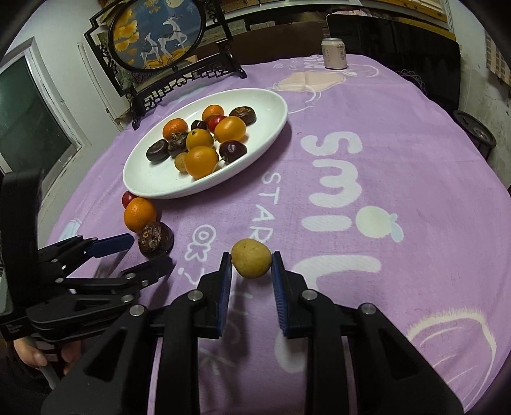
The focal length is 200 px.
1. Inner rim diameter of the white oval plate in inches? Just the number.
9.7
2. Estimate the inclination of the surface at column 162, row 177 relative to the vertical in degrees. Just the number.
86
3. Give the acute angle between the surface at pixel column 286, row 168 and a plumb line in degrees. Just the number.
90
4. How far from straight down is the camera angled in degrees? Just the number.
41
